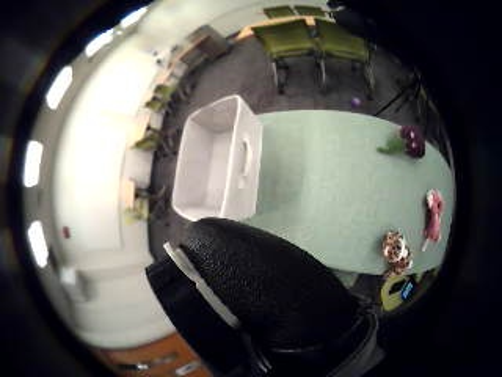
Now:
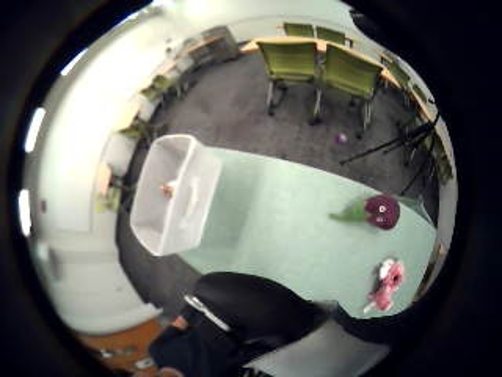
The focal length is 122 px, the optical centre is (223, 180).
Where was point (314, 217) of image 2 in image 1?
[364, 153]
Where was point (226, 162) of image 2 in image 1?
[266, 124]
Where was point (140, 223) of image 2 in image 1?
[183, 205]
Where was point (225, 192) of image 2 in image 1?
[272, 152]
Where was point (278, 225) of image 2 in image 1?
[336, 169]
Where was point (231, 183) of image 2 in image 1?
[277, 140]
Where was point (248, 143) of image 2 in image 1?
hidden
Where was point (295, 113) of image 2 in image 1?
[304, 87]
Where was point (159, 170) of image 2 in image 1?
[197, 145]
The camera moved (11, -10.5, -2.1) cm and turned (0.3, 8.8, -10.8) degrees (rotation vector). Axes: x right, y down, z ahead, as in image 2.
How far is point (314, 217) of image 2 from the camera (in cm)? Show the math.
Same point in image 1: (364, 153)
Lens distortion: too large to triangulate
Depth ≈ 27.7 cm
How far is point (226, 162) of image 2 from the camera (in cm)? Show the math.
Same point in image 1: (266, 124)
Lens distortion: too large to triangulate
Depth ≈ 44.5 cm
